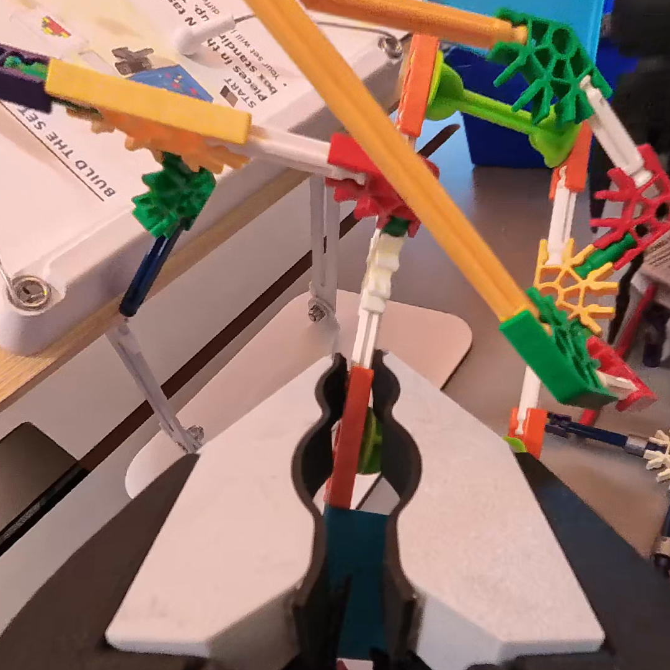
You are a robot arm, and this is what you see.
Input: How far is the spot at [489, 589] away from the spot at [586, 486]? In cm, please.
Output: About 21.2 centimeters.
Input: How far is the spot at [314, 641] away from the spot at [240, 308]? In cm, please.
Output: About 40.5 centimeters.
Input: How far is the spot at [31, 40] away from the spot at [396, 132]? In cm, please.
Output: About 18.4 centimeters.
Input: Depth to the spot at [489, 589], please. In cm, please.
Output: About 6.4 centimeters.
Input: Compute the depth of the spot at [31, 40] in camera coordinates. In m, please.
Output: About 0.214 meters.
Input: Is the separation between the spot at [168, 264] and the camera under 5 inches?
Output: No.
